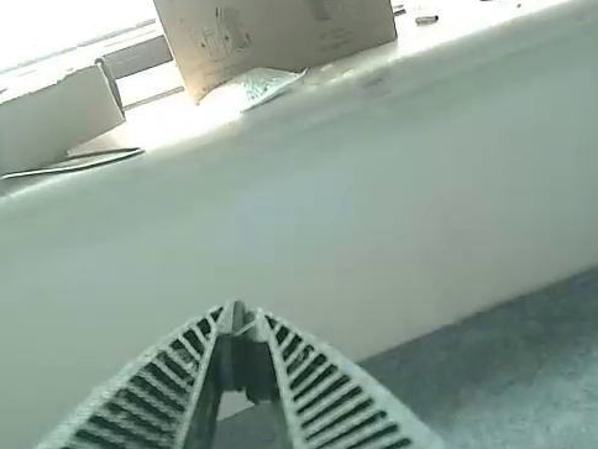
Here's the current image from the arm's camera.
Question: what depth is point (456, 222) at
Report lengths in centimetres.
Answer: 51.5 cm

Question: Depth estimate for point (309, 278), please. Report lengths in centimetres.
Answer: 50.2 cm

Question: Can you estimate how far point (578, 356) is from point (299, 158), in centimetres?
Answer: 28.1 cm

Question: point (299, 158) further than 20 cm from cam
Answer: yes

